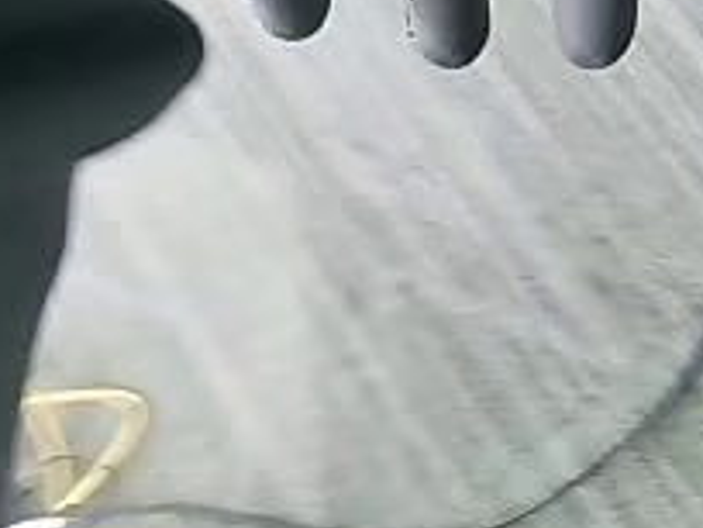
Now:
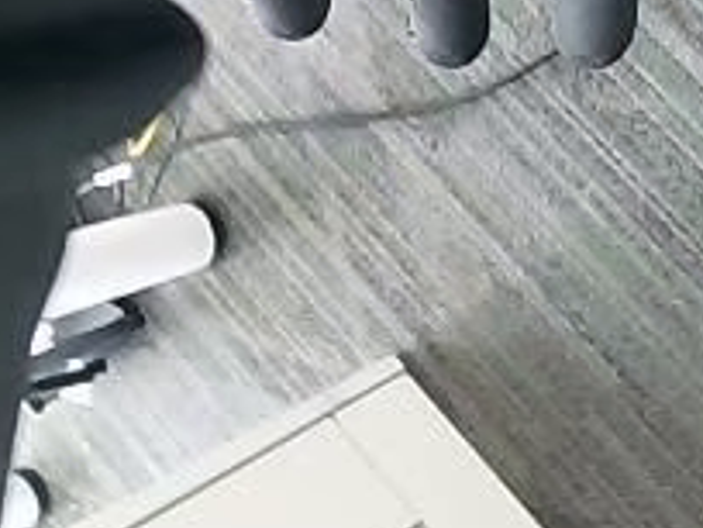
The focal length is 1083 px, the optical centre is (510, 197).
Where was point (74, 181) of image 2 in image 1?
on the gripper
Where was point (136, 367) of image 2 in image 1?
out of view
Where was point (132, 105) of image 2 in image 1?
on the gripper
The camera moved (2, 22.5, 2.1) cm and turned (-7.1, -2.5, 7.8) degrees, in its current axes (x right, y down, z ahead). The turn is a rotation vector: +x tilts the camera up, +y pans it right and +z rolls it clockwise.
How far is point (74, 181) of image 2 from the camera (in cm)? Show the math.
In image 1: it moves with the camera, so can't triangulate
Depth: about 6.7 cm
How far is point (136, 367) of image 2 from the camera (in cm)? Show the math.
In image 1: out of view, so can't triangulate
Depth: about 101.8 cm
